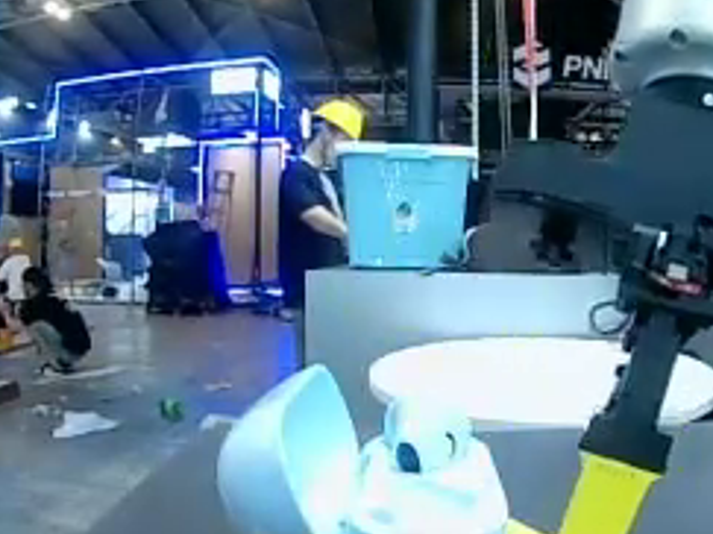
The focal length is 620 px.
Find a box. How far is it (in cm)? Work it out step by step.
Location: (406, 189)
Opposite edges: (347, 206), (465, 206)
Apparent span = 465 - 347 = 118 px
True span ≈ 30.2 cm
Depth = focal length × true span / apparent span = 620 × 30.2 / 118 = 158.7 cm
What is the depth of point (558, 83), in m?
5.251
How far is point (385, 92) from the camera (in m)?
5.963
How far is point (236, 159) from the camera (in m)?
5.497
